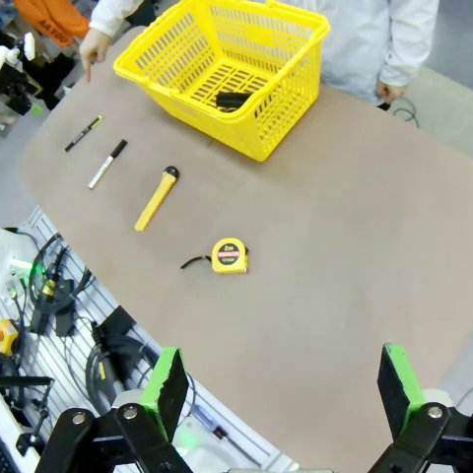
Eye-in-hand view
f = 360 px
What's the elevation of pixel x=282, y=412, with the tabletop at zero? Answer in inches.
0.0 in

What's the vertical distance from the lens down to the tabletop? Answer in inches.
22.0 in

